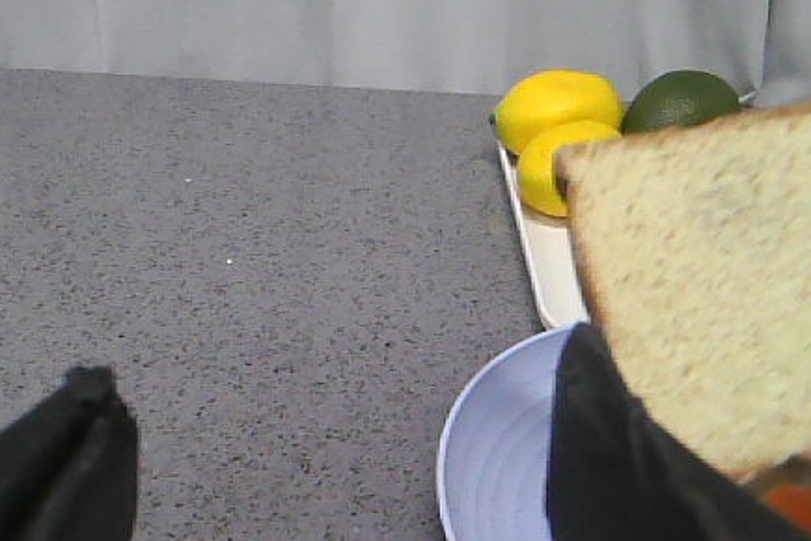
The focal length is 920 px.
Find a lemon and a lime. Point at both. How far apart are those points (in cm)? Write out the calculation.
Lemon: pixel (549, 97), depth ~ 57.3 cm
Lime: pixel (681, 97), depth ~ 57.5 cm
Gap across the image ~ 8.2 cm
Depth gap = 57.5 - 57.3 = 0.2 cm
Total distance = sqrt(gap across the image**2 + depth gap**2) = sqrt(8.2**2 + 0.2**2) = 8.2 cm
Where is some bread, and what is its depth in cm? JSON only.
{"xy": [763, 250], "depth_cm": 24.5}
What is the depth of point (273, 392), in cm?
40.9
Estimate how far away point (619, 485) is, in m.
0.093
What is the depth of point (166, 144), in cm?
62.8
